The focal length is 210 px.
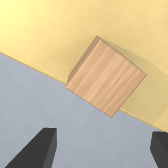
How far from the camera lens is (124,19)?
0.502ft

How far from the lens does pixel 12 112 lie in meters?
0.889

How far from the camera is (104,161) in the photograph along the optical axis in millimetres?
967

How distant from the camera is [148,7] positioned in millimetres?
151

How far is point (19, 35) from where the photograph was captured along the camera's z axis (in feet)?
0.510

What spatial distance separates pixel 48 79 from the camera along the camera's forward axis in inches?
33.41

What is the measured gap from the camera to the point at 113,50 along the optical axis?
0.403 ft

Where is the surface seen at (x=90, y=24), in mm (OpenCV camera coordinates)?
(5, -43, 154)

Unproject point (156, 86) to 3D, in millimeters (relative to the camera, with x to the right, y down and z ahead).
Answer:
(60, 2, 168)

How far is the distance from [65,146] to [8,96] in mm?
333

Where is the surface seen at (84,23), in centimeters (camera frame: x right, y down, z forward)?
(0.0, -4.3, 15.4)

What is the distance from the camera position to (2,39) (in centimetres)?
15.6

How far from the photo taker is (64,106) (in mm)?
883
